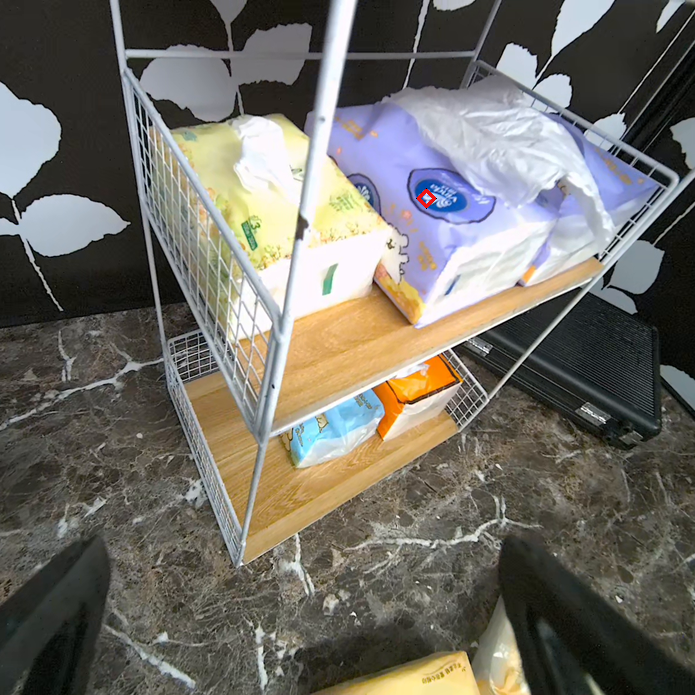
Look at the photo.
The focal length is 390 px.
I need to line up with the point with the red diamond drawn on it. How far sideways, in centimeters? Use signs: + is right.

5.8

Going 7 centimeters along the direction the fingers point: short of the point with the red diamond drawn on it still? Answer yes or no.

yes

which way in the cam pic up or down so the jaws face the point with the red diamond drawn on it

up

